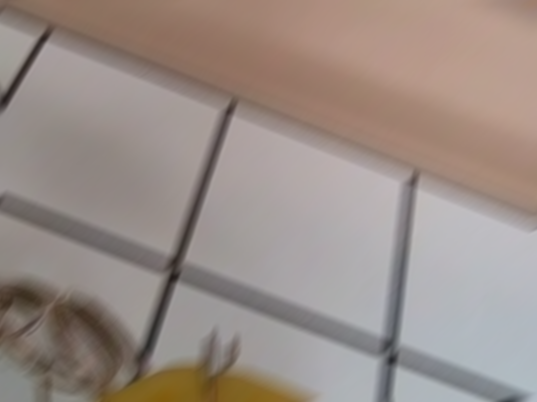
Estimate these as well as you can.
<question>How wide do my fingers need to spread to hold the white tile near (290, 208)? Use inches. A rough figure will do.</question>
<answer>Roughly 4 inches.</answer>
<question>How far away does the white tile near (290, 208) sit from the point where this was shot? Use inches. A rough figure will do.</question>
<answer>Roughly 14 inches.</answer>
